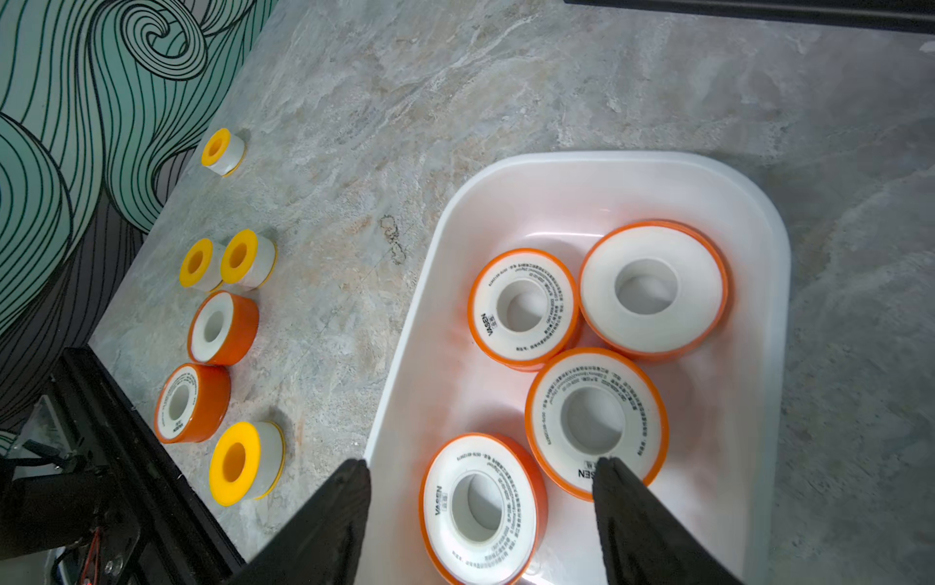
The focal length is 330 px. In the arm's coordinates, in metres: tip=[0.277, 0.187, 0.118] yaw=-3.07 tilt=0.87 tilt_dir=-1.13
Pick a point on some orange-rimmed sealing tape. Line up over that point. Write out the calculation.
Orange-rimmed sealing tape: pixel (222, 332)
Spot straight below the gripper: (543, 447)
Gap right in the picture ~ -0.323 m
Gap up in the picture ~ 0.083 m
Picture right, in the arm's axes = (cos(yaw), sin(yaw)) = (cos(-3.07), sin(-3.07)) = (-0.997, -0.072)
Picture up, in the arm's axes = (-sin(yaw), cos(yaw)) = (0.072, -0.997)
Move = gap right * picture right + gap up * picture up = -0.323 * (-0.997, -0.072) + 0.083 * (0.072, -0.997) = (0.328, -0.059) m
Target = tip + move = (0.277, 0.187) + (0.328, -0.059) = (0.605, 0.128) m
Distance to move = sqrt(0.328**2 + (-0.059)**2) = 0.333 m
Lined up to begin with (within 0.02 m)? 0.333 >= 0.02, so no
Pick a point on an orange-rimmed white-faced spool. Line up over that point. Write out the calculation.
Orange-rimmed white-faced spool: pixel (595, 409)
Spot straight below the gripper: (543, 447)
Gap right in the picture ~ 0.026 m
Gap up in the picture ~ 0.017 m
Picture right, in the arm's axes = (cos(yaw), sin(yaw)) = (cos(-3.07), sin(-3.07)) = (-0.997, -0.072)
Picture up, in the arm's axes = (-sin(yaw), cos(yaw)) = (0.072, -0.997)
Move = gap right * picture right + gap up * picture up = 0.026 * (-0.997, -0.072) + 0.017 * (0.072, -0.997) = (-0.025, -0.019) m
Target = tip + move = (0.277, 0.187) + (-0.025, -0.019) = (0.252, 0.168) m
Distance to move = sqrt((-0.025)**2 + (-0.019)**2) = 0.031 m
Lined up to begin with (within 0.02 m)? 0.031 >= 0.02, so no
